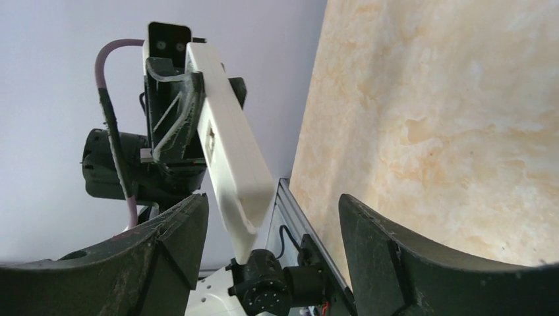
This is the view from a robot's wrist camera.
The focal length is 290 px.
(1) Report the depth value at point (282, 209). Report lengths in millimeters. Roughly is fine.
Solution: 704 mm.
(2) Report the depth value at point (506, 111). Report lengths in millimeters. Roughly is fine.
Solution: 219 mm.
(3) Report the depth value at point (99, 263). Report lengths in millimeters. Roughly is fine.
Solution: 61 mm.
